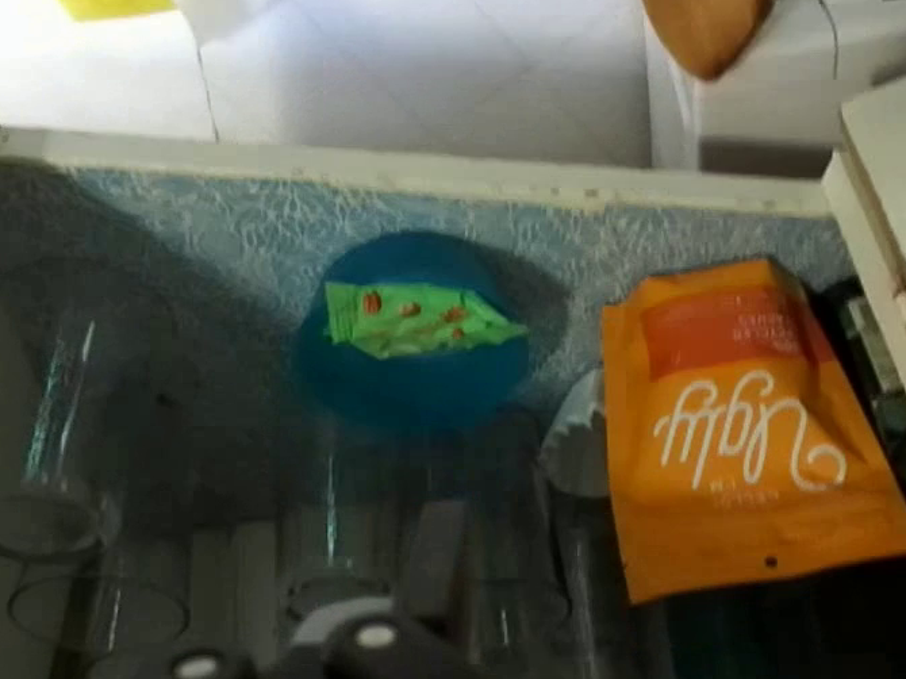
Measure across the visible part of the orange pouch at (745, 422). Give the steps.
Physical span ≈ 12.8 cm
Edge pixels: (609, 446), (858, 403)
Span in the image = √((858 − 609)² + (446 − 403)²) = 253 px
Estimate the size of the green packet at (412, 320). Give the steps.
Physical span ≈ 9.2 cm
Edge pixels: (327, 319), (518, 322)
Span in the image = √((518 − 327)² + (322 − 319)²) = 191 px
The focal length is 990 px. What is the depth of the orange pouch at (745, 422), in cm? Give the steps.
Depth = focal length × physical span ÷ span in the image = 990 × 12.8 ÷ 253 = 50.1 cm
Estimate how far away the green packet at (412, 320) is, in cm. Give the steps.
Depth = focal length × physical span ÷ span in the image = 990 × 9.2 ÷ 191 = 47.7 cm
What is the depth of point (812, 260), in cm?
55.0
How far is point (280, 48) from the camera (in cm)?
80.6
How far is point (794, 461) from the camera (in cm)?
48.1
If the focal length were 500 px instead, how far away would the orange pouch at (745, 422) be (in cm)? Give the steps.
Depth = focal length × physical span ÷ span in the image = 500 × 12.8 ÷ 253 = 25.3 cm
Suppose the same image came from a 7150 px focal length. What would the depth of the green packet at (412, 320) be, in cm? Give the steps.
Depth = focal length × physical span ÷ span in the image = 7150 × 9.2 ÷ 191 = 344.4 cm
